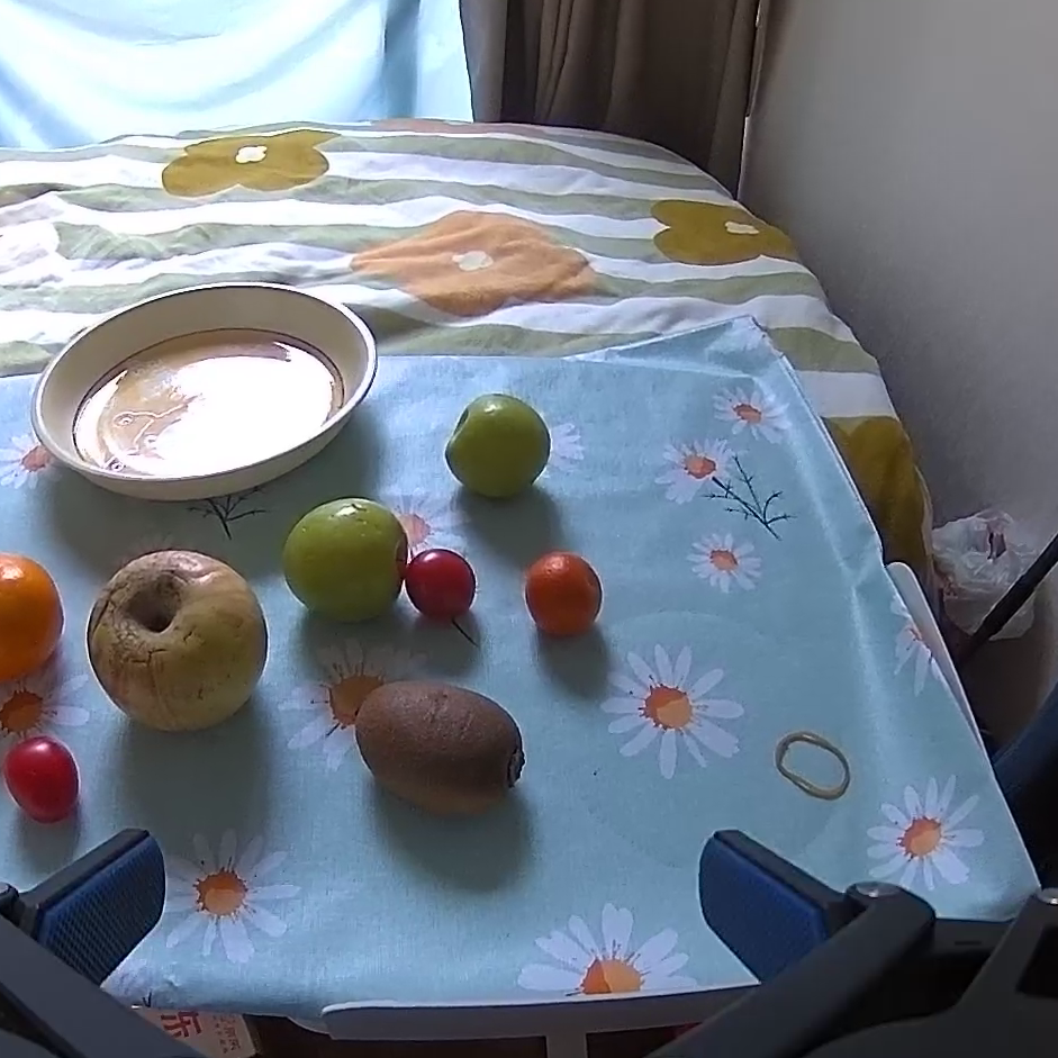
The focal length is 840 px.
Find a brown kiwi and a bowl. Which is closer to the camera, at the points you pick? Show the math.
Brown kiwi: pixel (443, 747), depth ≈ 30.5 cm
Bowl: pixel (218, 387), depth ≈ 47.6 cm
Depths: 30.5 < 47.6
Closer to the camera: brown kiwi
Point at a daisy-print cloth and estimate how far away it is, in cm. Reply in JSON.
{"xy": [754, 621], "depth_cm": 38.6}
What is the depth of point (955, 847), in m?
0.284
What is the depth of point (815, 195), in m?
1.118
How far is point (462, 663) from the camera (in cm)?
36.8
